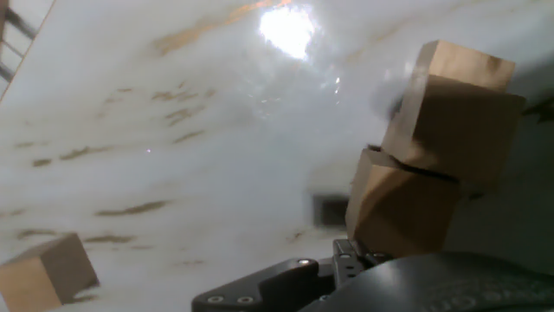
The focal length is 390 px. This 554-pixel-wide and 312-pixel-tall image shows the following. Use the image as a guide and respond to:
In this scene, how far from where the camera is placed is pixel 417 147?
20.5 centimetres

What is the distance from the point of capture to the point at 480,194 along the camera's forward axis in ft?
1.006

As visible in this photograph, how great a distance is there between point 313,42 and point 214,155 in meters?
0.122

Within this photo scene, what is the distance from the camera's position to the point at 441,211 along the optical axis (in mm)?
215

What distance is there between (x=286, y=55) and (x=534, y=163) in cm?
20.4

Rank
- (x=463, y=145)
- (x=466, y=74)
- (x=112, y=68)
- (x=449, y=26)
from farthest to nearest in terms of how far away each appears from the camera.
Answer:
(x=112, y=68), (x=449, y=26), (x=466, y=74), (x=463, y=145)

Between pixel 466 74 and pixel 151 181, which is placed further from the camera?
pixel 151 181

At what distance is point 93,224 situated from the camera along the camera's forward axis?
1.175 ft

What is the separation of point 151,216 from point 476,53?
0.284 m

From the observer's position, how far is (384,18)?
11.28 inches

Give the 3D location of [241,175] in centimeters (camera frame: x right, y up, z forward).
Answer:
(-3.5, -1.5, 32.9)

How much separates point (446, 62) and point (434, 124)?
0.060 meters

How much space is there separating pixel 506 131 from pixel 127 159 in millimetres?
285

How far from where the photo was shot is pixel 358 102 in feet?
0.994

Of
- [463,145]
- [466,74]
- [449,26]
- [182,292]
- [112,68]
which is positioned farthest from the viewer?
[182,292]

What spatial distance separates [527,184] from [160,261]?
0.312 meters

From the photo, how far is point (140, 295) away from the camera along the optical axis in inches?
14.47

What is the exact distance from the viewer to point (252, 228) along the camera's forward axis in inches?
13.33

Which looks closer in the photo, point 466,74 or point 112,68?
point 466,74

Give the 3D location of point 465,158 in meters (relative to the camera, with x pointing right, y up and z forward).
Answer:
(0.095, 0.000, 0.205)

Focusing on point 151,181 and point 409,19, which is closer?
point 409,19

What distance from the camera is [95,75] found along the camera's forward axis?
12.87 inches

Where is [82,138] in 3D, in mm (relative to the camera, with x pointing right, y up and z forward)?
(-173, 17, 341)
